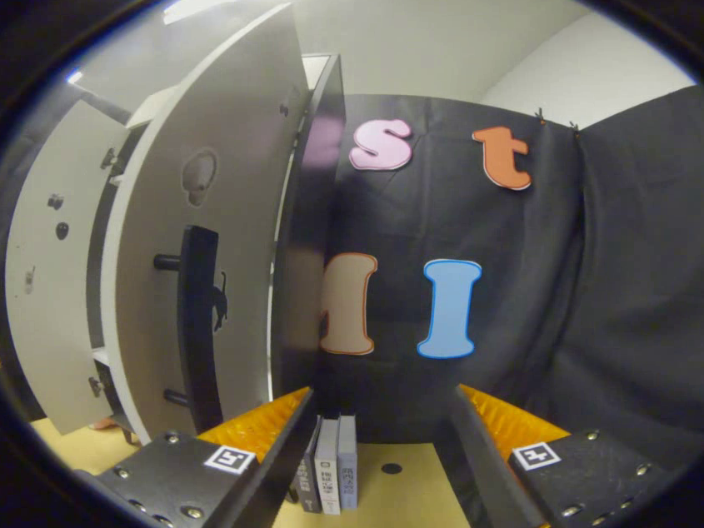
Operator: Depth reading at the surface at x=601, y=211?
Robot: Somewhere near 552mm.
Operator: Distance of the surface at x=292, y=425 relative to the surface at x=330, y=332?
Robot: It comes to 640mm.
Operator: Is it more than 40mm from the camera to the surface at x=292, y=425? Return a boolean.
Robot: true
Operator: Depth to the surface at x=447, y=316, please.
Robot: I'd estimate 679mm.
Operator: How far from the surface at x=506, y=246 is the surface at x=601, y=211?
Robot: 383mm
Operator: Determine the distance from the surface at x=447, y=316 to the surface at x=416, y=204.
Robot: That's roughly 365mm.
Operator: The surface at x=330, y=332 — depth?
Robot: About 724mm.
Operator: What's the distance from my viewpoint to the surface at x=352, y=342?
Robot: Around 717mm.
